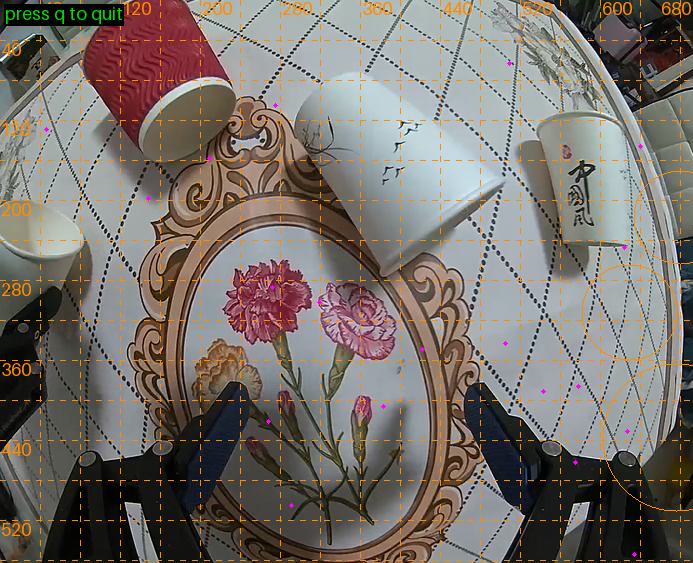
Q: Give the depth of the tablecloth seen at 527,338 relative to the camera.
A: ~17.1 cm.
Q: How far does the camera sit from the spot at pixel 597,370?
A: ~17.6 cm.
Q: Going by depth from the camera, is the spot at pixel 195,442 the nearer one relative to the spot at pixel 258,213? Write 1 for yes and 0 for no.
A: 1
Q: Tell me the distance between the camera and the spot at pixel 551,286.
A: ~17.5 cm.
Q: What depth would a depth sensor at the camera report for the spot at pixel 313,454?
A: ~15.4 cm.
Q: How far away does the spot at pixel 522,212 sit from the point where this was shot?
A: ~17.7 cm.
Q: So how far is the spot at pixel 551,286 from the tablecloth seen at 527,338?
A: ~4.2 cm.
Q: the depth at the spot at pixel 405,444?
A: ~15.9 cm.
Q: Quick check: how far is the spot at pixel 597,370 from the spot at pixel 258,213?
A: ~28.3 cm.
